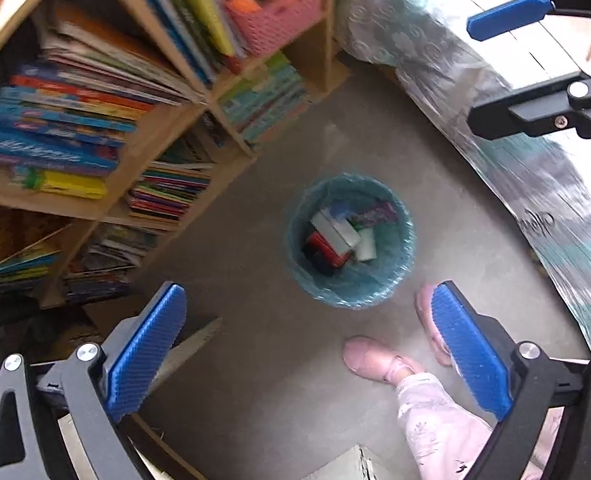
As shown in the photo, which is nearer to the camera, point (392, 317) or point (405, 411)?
point (405, 411)

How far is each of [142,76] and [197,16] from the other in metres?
0.109

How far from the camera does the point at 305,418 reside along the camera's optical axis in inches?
31.27

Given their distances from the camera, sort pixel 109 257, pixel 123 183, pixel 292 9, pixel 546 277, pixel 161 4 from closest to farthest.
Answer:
1. pixel 161 4
2. pixel 292 9
3. pixel 123 183
4. pixel 109 257
5. pixel 546 277

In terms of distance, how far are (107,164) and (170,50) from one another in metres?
0.238

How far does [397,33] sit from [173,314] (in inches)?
25.34

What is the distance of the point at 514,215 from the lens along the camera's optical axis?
64.5 cm

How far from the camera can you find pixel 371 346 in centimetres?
77.9

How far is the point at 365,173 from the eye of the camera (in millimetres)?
818

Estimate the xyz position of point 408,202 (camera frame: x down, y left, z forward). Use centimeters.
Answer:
(-9.9, -30.9, 80.6)

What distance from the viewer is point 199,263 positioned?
2.751ft

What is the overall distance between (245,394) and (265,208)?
53.9 cm

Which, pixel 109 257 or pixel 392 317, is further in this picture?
pixel 392 317

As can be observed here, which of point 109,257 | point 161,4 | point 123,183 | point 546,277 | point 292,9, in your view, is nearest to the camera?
point 161,4

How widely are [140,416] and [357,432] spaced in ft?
2.281

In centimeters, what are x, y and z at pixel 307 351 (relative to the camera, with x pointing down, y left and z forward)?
(30.6, -3.0, 80.6)

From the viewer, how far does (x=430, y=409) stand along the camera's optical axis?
42.5 centimetres

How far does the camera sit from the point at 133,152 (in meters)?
0.474

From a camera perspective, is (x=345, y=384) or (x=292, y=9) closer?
(x=292, y=9)

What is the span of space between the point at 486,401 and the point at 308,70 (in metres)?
0.856

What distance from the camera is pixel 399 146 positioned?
32.05 inches

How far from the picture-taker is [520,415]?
0.170 feet

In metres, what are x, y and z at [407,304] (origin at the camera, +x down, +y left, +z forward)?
(0.180, -0.300, 0.793)
